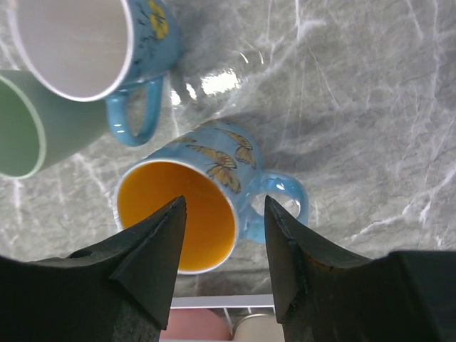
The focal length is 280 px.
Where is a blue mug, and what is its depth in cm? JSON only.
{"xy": [211, 165], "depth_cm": 17.1}
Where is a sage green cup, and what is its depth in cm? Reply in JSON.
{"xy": [45, 127], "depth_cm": 18.8}
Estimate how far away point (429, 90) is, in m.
0.220
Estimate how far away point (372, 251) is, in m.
0.280
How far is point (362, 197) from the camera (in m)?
0.262
